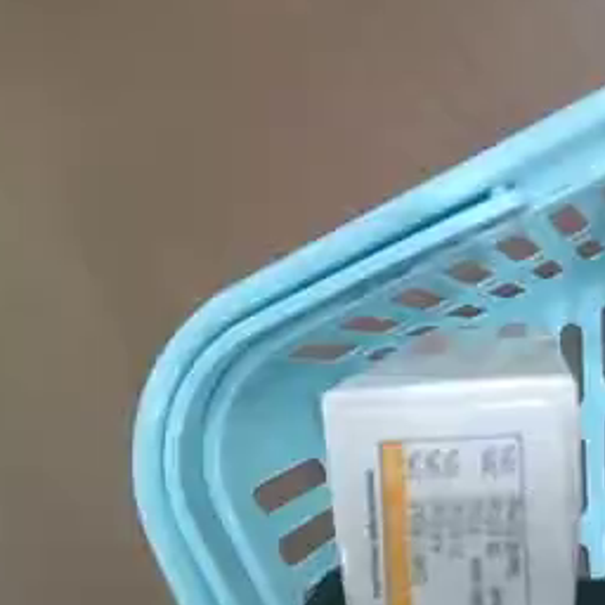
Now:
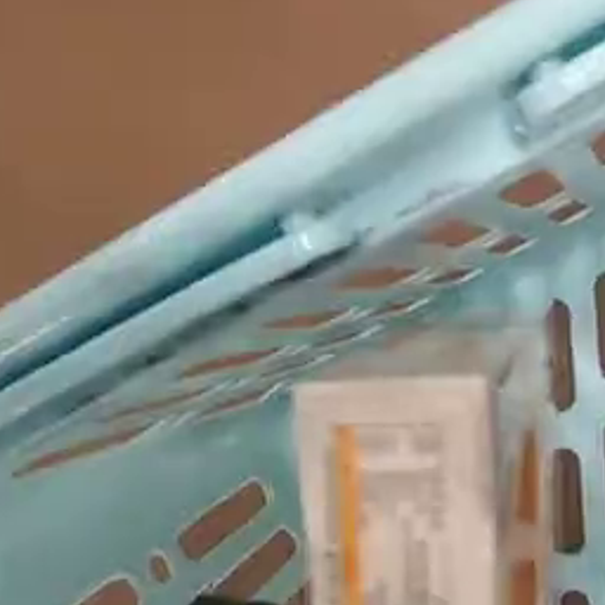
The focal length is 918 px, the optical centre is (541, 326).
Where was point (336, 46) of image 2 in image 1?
[463, 114]
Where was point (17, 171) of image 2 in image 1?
[221, 196]
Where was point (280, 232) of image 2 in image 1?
[489, 196]
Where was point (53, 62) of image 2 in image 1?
[255, 119]
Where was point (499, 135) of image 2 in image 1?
out of view
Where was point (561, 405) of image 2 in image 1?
out of view
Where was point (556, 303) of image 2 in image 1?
out of view
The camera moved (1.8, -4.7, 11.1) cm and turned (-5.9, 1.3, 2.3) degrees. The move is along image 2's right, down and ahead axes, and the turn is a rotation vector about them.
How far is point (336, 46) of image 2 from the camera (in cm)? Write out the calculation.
Same point in image 1: (463, 114)
Lens distortion: small
Corrected for the turn = (463, 114) rotated by (5.9, -1.3, -2.3) degrees = (429, 15)
Parallax in x = 429 - 336 = 93 px
Pixels from centre = 429 - 541 = -112 px
Depth = (focal length · move right - pixels from centre · move ahead) / parallax = (918 · 1.8 - (-112) · 11.1) / 93 = (1652.4 - (-1243.2)) / 93 = 2895.6 / 93 = 31.1 cm
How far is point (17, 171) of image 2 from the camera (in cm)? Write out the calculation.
Same point in image 1: (221, 196)
Lens distortion: small
Corrected for the turn = (221, 196) rotated by (5.9, -1.3, -2.3) degrees = (184, 110)
Parallax in x = 184 - 17 = 167 px
Pixels from centre = 184 - 541 = -357 px
Depth = (focal length · move right - pixels from centre · move ahead) / parallax = (918 · 1.8 - (-357) · 11.1) / 167 = (1652.4 - (-3962.7)) / 167 = 5615.1 / 167 = 33.6 cm
